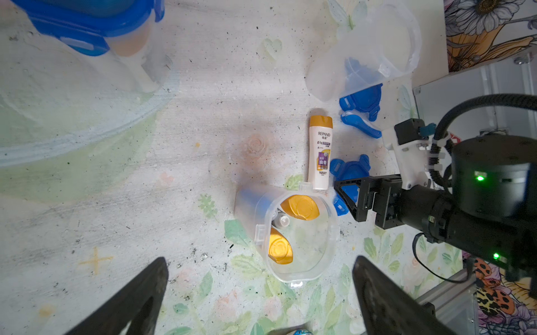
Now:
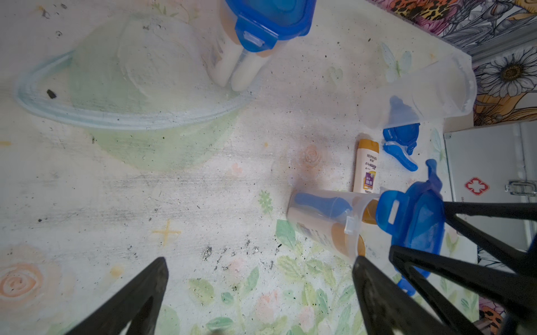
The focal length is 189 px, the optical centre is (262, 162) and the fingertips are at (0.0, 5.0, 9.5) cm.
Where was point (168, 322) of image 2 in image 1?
out of view
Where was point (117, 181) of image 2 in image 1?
[22, 222]
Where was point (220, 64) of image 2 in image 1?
[101, 70]
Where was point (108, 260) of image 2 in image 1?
[34, 302]
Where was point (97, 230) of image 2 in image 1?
[12, 276]
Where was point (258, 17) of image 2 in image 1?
[61, 14]
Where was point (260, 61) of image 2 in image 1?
[131, 60]
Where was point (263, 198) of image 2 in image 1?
[204, 202]
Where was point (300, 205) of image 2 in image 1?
[245, 204]
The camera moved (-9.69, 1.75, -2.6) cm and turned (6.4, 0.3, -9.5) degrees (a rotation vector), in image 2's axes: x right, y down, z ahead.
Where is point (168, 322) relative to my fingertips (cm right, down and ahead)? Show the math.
Match in image 1: out of view, so can't triangulate
Estimated depth ≈ 23.5 cm
Right of the camera ≈ -11.7 cm
Down from the camera ≈ 18.8 cm
From the fingertips = (right, down, depth) - fingertips = (-11.7, 18.8, 23.5) - (0.0, 5.0, 9.5) = (-11.7, 13.8, 14.0) cm
Between the fingers? no
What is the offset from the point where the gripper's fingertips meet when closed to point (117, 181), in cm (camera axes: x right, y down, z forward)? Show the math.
Match in image 1: (22, 222)
Lens distortion: small
Corrected for the turn = (22, 222) rotated by (-6.4, -0.3, 9.5) degrees = (3, 204)
Parallax in x = 3 - 117 = -114 px
Pixels from centre = 3 - 262 = -259 px
Depth = (focal length × move right - pixels from centre × move ahead) / parallax = (189 × (-9.69) - (-259) × (-2.6)) / (-114) = (-1831.41 - 673.4) / (-114) = -2504.81 / (-114) = 22.0 cm
Right of the camera = (x - centre x) × depth / focal length = (117 - 262) × 22.0 / 189 = -16.9 cm
Down from the camera = (y - centre y) × depth / focal length = (181 - 162) × 22.0 / 189 = 2.2 cm
From the fingertips = (right, down, depth) - fingertips = (-16.9, 2.2, 22.0) - (0.0, 5.0, 9.5) = (-16.9, -2.8, 12.5) cm
Between the fingers? no
